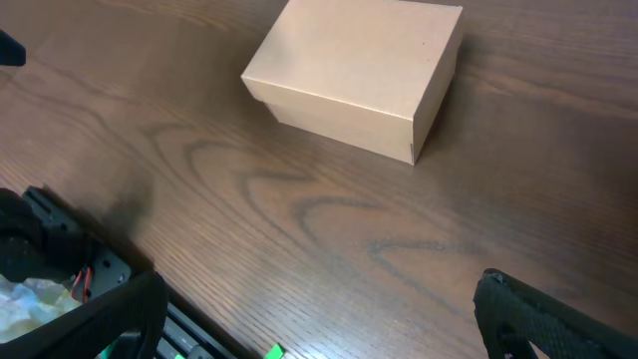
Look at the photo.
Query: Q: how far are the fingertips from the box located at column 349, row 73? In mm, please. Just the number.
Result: 256
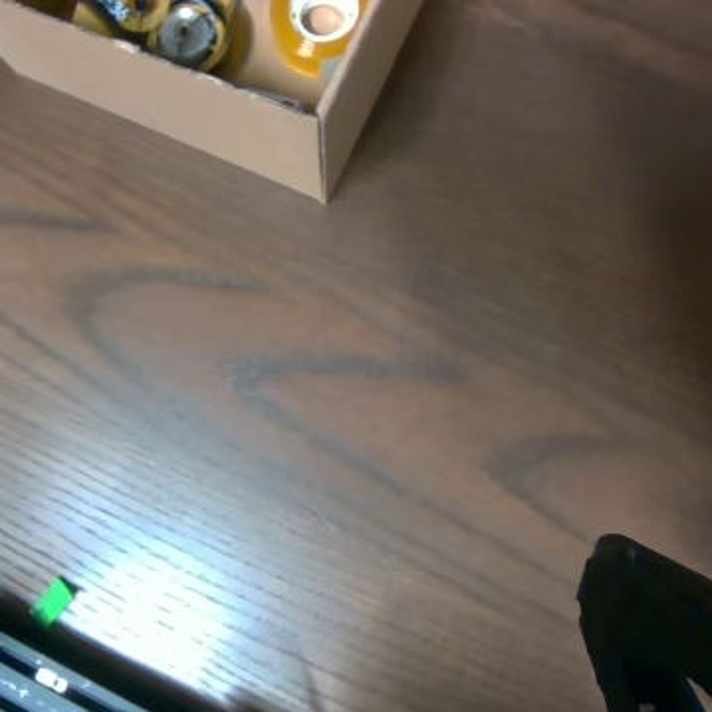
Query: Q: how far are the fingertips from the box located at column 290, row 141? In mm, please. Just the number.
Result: 214
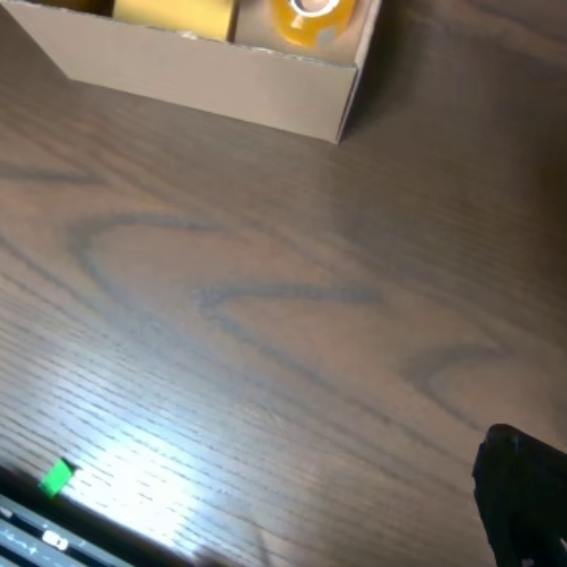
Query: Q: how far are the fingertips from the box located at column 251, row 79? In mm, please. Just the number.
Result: 227
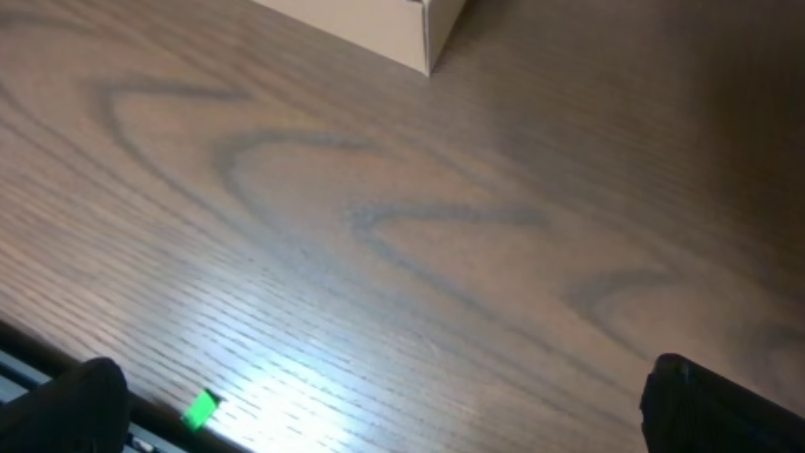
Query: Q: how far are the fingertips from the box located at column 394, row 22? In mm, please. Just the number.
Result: 215
